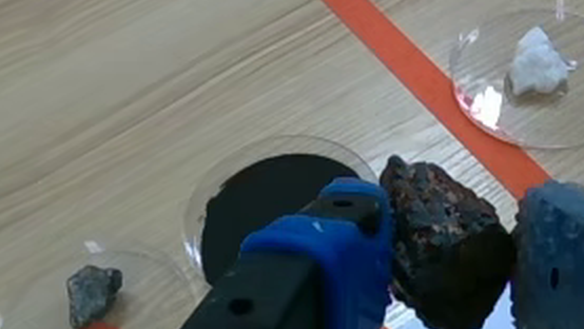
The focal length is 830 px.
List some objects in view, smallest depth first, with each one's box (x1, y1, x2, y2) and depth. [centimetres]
- black disc: [200, 154, 356, 285], 37.4 cm
- clear petri dish: [183, 135, 375, 285], 37.7 cm

